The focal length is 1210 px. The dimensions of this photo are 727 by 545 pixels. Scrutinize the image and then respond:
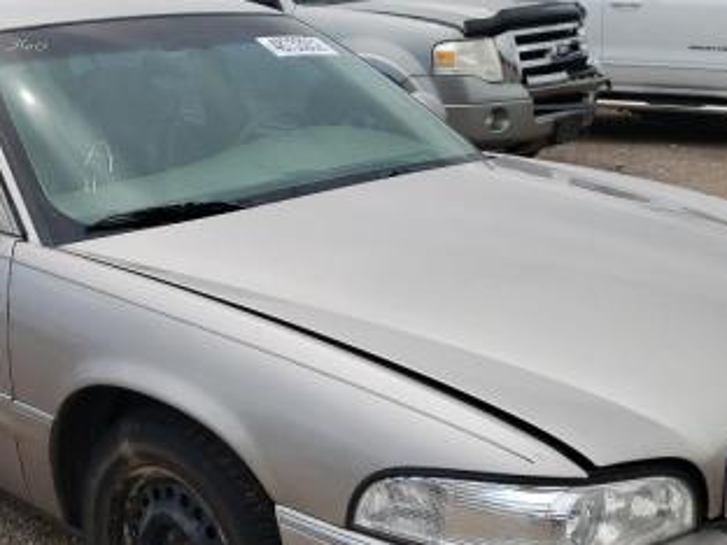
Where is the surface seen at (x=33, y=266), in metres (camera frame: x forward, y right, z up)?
(2.92, -0.81, 0.02)

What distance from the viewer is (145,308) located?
8.78 ft

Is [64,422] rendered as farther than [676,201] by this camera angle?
No

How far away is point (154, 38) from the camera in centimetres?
362

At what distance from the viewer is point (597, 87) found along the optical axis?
9577 millimetres

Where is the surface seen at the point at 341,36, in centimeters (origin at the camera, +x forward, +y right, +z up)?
(864, -16, 164)

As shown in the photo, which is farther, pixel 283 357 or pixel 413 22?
pixel 413 22

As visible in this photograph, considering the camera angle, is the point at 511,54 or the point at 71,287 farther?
the point at 511,54

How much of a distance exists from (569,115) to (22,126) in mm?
6289

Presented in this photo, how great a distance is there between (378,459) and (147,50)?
5.85 ft

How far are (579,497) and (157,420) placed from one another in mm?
1015

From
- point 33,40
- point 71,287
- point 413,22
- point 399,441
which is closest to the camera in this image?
point 399,441

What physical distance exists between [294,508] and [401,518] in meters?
0.25

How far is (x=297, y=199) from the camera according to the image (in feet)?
10.5

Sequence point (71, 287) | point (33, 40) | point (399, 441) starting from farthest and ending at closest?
point (33, 40) → point (71, 287) → point (399, 441)

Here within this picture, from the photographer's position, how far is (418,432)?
2.21 metres

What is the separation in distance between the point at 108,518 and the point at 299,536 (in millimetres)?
738

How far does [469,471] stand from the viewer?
2163 millimetres

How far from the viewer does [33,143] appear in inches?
123

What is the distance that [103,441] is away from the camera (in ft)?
9.34

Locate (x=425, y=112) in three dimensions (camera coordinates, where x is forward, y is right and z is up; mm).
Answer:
(4073, 199, 521)

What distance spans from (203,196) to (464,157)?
1.02 m

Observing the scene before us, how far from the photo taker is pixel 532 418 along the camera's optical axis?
7.30ft
